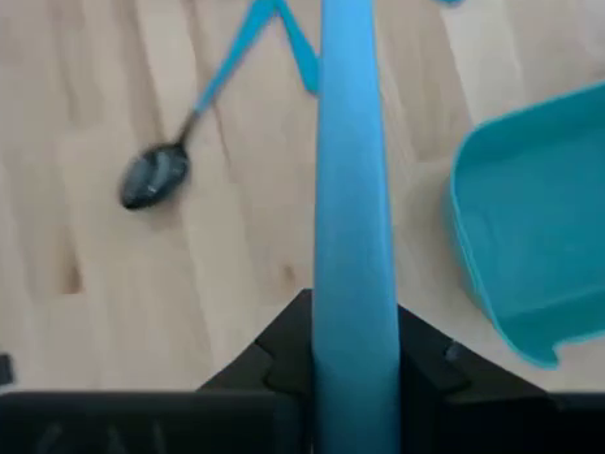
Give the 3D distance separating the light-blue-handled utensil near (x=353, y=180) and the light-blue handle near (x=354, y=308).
2.3 centimetres
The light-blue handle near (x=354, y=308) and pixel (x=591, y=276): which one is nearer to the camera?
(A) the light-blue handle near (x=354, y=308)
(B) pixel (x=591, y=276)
A
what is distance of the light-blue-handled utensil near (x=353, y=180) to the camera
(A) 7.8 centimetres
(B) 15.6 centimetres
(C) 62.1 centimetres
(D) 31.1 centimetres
A
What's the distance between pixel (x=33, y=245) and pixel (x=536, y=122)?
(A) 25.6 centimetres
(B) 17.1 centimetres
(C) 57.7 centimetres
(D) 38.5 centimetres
D
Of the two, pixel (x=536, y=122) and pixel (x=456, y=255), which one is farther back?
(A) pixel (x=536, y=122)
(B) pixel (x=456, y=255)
B
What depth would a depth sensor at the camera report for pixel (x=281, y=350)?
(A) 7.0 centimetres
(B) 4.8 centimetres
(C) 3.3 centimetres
A
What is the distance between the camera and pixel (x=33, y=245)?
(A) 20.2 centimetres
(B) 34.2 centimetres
B
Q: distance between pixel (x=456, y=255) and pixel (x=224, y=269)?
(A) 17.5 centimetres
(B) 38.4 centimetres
A
